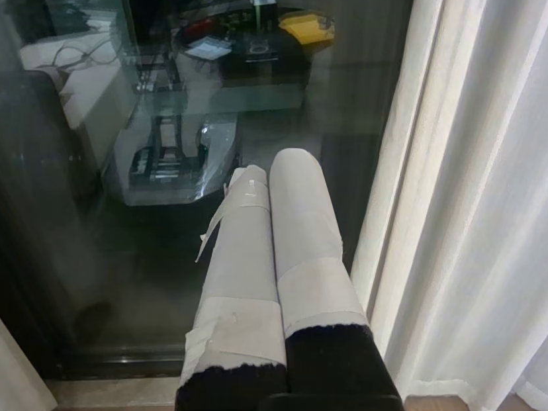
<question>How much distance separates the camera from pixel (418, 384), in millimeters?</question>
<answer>1135 millimeters</answer>
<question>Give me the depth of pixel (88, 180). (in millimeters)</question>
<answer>819 millimeters</answer>
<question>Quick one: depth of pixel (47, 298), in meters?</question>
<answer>1.046 meters</answer>
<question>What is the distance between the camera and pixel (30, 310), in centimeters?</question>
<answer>106.1 centimeters</answer>
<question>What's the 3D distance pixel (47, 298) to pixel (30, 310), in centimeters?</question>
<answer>6.7 centimeters</answer>
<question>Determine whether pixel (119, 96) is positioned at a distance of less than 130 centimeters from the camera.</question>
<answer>Yes</answer>
